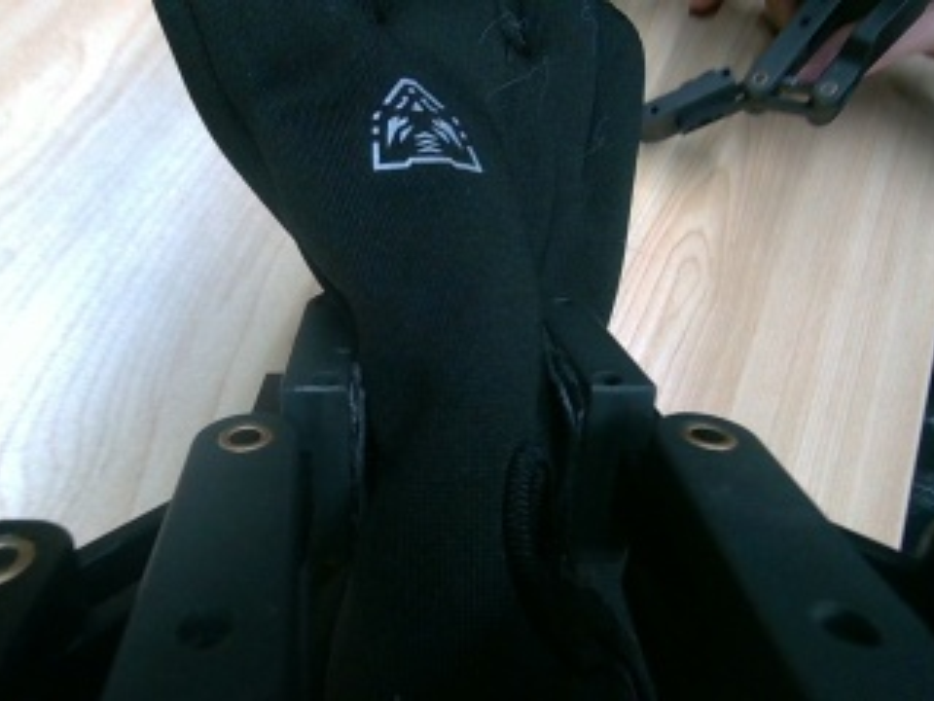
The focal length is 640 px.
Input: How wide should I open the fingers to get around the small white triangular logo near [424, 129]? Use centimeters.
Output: around 1.4 centimeters
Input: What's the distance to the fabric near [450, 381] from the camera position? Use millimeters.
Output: around 88 millimeters
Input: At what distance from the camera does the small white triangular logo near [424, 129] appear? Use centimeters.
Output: around 9.6 centimeters
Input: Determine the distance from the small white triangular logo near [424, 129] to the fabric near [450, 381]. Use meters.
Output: around 0.039 meters
